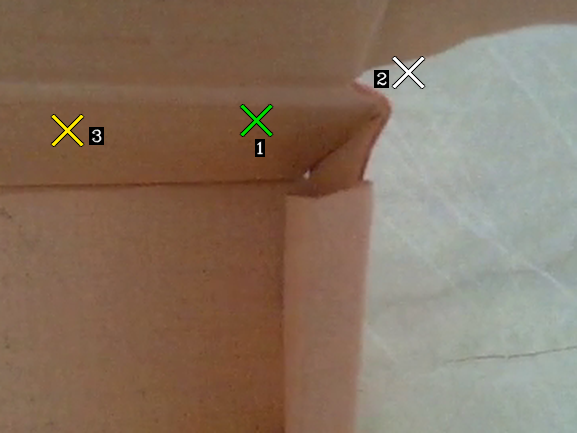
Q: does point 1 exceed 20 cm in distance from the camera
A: nope
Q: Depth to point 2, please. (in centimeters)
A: 9.4 cm
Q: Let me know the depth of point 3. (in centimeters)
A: 7.1 cm
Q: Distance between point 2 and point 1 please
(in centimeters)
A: 3.2 cm
